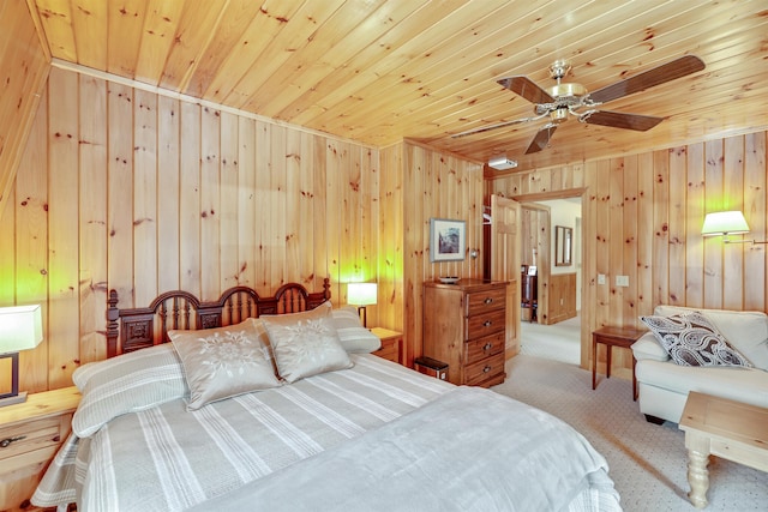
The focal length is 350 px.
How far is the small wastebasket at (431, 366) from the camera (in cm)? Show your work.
Edges: (414, 360), (447, 373)
True size ≈ 34.2 cm
Size in pixels = √((447 - 414)² + (373 - 360)²) = 35 px
Distance from the camera = focal length · true size / size in pixels = 350 · 34.2 / 35 = 342.0 cm
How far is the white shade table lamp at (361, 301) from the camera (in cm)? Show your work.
Edges: (364, 282), (364, 327)
True size ≈ 40.7 cm
Size in pixels = 327 - 282 = 45 px
Distance from the camera = focal length · true size / size in pixels = 350 · 40.7 / 45 = 316.6 cm
